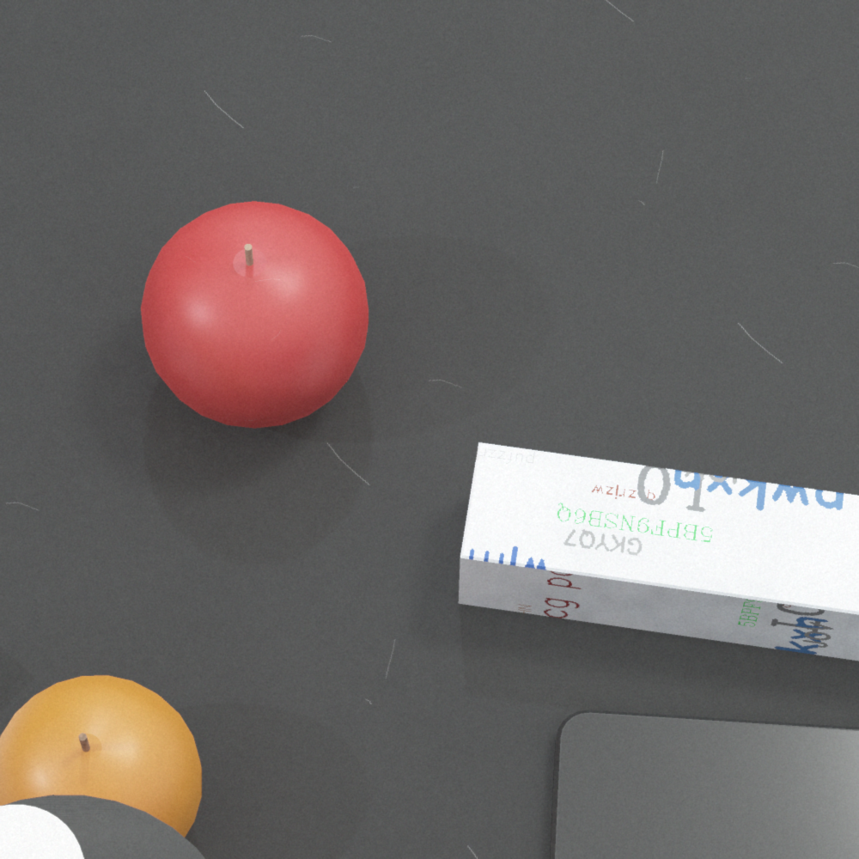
| pixel <639, 92> depth estimate | 102.1 cm |
| pixel <848, 678> depth estimate | 91.8 cm |
| pixel <557, 453> depth estimate | 91.0 cm |
| pixel <733, 724> depth estimate | 90.1 cm |
| pixel <419, 539> depth estimate | 93.9 cm |
